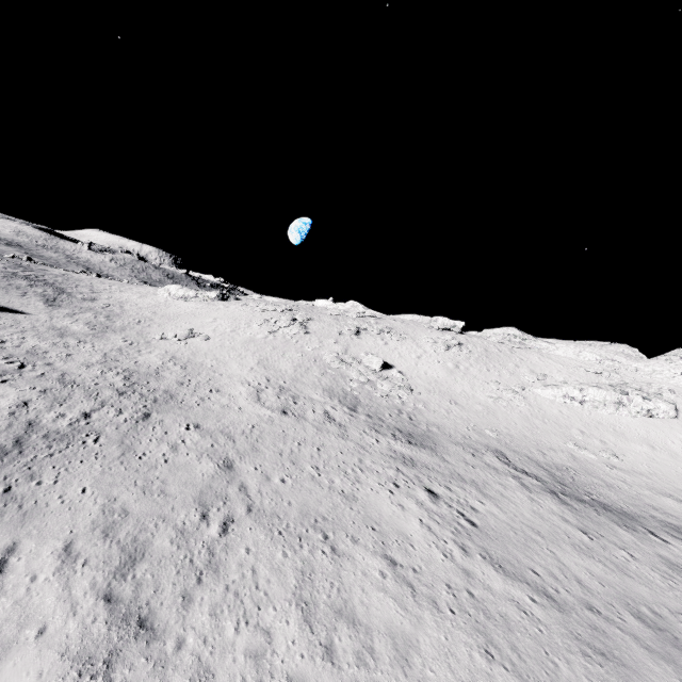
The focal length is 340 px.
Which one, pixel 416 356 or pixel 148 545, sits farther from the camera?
pixel 416 356

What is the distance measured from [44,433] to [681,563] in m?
29.9

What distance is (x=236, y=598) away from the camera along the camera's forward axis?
10.0m

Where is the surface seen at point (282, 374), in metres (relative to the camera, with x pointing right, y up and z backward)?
(-5.52, -3.19, -32.44)

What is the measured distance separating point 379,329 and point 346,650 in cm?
3885

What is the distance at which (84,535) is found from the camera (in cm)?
1102

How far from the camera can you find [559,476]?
23.2 meters

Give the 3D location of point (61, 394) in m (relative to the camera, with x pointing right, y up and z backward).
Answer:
(-16.14, -3.10, -19.67)

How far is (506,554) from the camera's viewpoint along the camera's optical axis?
45.0 ft

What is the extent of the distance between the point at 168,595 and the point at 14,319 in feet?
118

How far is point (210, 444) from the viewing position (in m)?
17.7

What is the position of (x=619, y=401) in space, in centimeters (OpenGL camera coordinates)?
(2796, -604, -3422)

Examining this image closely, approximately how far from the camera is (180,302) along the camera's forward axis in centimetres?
5528

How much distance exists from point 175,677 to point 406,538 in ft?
28.2

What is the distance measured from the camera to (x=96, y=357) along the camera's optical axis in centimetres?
2780

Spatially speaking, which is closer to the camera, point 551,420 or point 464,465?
point 464,465

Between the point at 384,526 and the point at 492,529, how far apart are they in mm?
5207

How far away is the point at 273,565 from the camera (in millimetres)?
11312

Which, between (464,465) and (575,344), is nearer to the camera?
(464,465)

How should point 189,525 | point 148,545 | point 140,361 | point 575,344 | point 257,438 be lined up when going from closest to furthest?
point 148,545, point 189,525, point 257,438, point 140,361, point 575,344

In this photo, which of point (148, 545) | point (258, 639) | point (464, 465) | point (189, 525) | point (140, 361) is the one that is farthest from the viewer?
point (140, 361)

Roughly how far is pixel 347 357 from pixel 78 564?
29322 mm

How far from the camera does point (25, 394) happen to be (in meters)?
18.7
